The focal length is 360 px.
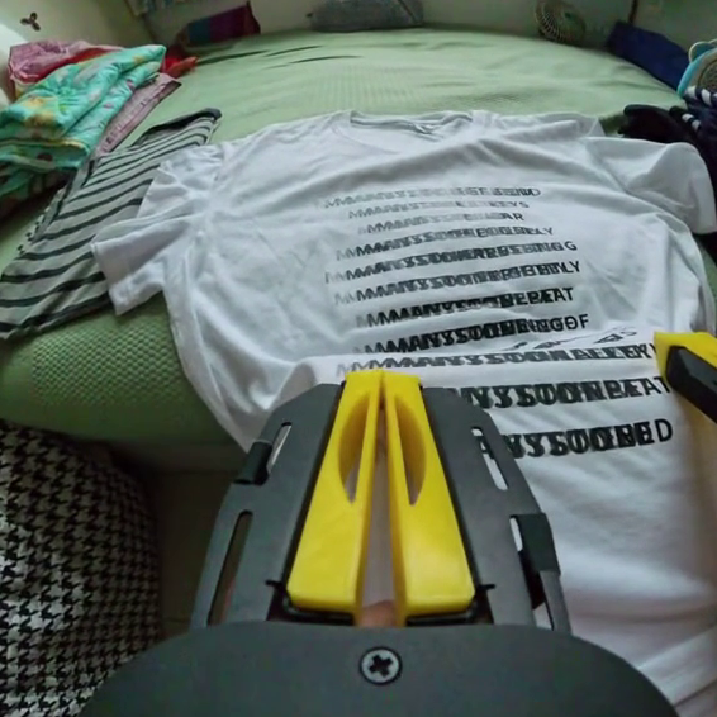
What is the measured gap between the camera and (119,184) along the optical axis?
1.409ft

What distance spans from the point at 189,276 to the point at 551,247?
358mm

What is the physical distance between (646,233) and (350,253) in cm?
33.3

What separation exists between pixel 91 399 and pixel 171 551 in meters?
0.484

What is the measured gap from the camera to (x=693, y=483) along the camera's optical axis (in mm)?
124

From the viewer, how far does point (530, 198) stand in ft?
1.190

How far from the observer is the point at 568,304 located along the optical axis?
0.932 ft

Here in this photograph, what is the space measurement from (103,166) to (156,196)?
0.798ft

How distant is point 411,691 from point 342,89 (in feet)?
2.597

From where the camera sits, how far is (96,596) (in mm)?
401

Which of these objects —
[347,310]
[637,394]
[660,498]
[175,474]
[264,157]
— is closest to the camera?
[660,498]

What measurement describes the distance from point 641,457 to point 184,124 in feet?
2.510

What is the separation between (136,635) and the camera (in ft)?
1.559

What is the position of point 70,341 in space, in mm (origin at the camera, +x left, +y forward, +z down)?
(320, 323, -27)

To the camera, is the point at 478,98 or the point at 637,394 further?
the point at 478,98

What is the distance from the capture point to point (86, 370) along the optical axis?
314 millimetres

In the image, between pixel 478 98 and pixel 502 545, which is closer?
pixel 502 545

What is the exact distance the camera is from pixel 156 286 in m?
0.328

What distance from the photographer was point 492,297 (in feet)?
0.965

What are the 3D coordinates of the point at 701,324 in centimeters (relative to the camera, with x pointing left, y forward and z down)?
(-34.1, 25.2, -4.5)

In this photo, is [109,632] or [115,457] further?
[115,457]

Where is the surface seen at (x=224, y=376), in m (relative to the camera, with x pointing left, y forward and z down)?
(0.118, 0.302, 0.014)

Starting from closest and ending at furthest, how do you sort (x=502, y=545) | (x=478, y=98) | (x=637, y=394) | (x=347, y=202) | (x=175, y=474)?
(x=502, y=545) < (x=637, y=394) < (x=347, y=202) < (x=478, y=98) < (x=175, y=474)
